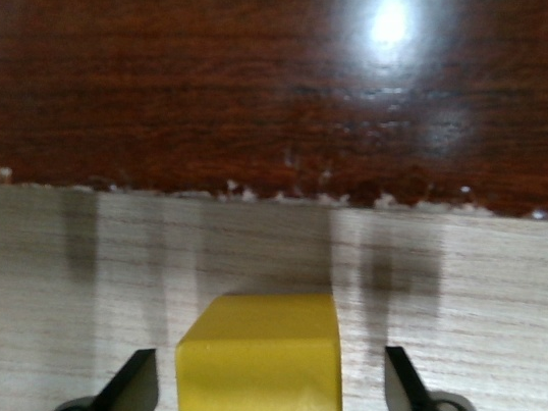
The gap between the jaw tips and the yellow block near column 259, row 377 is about 2in.
